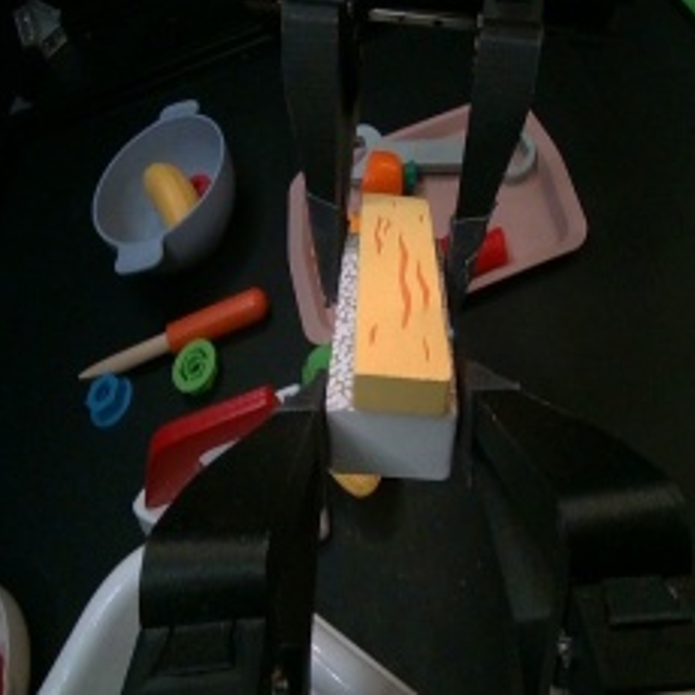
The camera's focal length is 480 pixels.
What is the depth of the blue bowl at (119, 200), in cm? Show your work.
True size ~ 12.9 cm
Opposite edges: (120, 151), (214, 245)
Size in pixels = sqrt((214 - 120)**2 + (245 - 151)**2) = 133 px
Distance from the camera = focal length * true size / size in pixels = 480 * 12.9 / 133 = 46.6 cm
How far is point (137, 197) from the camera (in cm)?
46.2
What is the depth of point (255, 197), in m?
0.47
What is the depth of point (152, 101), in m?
0.58
